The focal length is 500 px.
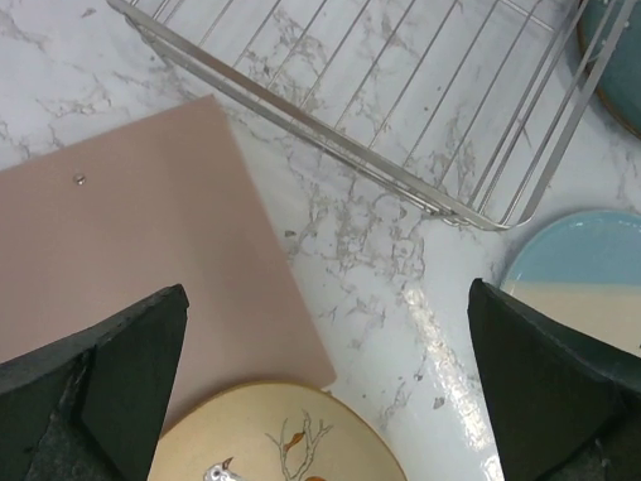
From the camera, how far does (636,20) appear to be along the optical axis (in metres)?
0.438

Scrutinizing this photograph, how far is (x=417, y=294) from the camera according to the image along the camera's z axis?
1.282ft

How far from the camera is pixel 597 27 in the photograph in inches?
16.69

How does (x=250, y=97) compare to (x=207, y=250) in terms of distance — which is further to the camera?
(x=250, y=97)

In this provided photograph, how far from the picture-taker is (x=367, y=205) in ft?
1.298

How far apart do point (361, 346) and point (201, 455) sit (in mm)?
137

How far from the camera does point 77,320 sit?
1.126 feet

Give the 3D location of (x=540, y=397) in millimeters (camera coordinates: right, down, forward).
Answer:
(43, 31, 96)

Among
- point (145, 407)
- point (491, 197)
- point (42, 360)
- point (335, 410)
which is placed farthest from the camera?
point (491, 197)

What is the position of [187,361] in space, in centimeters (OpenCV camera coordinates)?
(-9.4, 8.6, 35.2)

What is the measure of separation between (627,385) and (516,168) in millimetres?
373

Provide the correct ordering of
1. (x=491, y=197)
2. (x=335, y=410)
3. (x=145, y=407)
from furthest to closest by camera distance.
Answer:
1. (x=491, y=197)
2. (x=335, y=410)
3. (x=145, y=407)

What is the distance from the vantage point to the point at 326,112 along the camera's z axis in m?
0.402

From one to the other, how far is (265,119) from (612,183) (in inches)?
11.99

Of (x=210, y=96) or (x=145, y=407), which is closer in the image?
(x=145, y=407)

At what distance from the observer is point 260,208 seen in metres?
0.364

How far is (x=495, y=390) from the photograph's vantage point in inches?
4.88

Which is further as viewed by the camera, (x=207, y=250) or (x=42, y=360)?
(x=207, y=250)

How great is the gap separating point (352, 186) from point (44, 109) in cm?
24.4

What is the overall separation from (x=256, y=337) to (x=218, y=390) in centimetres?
4.6

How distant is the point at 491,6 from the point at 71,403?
1.521ft

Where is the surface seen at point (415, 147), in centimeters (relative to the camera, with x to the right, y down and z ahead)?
(7.8, -7.7, 40.4)

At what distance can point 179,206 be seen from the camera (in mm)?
356
